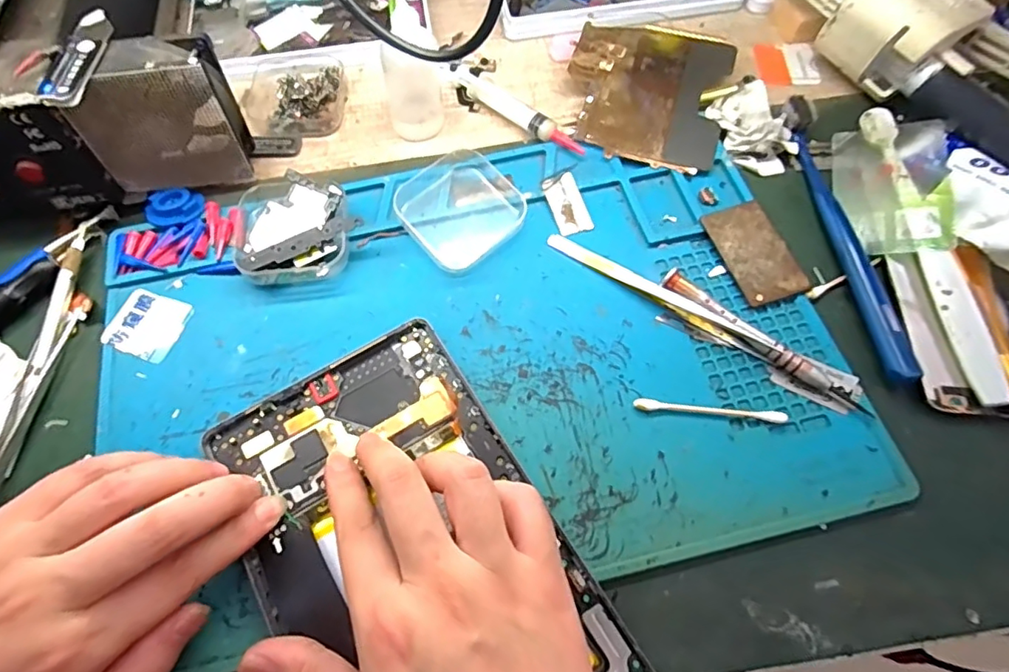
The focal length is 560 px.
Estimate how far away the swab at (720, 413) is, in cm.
27.5
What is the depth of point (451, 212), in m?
0.33
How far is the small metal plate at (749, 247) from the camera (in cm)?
31.1
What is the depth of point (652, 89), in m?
0.36
